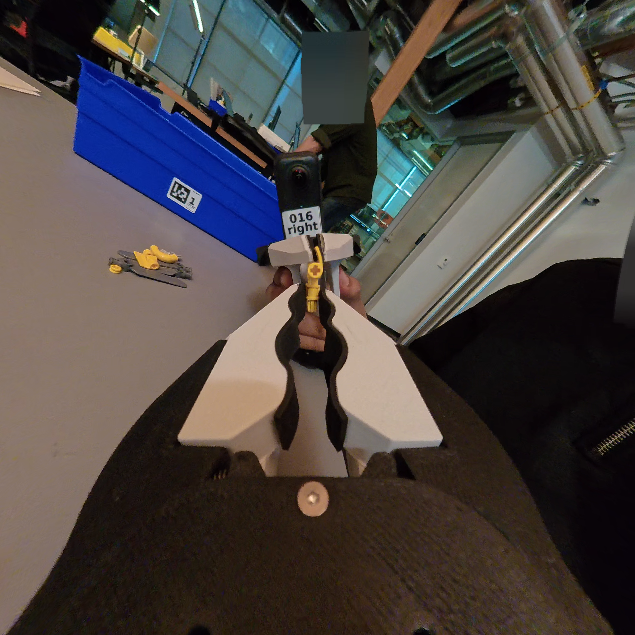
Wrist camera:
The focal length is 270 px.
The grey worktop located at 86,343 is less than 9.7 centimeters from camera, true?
no

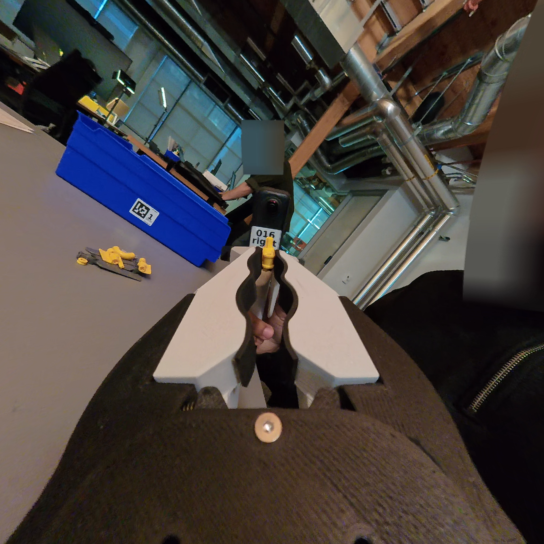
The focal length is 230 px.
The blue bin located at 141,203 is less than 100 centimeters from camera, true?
yes

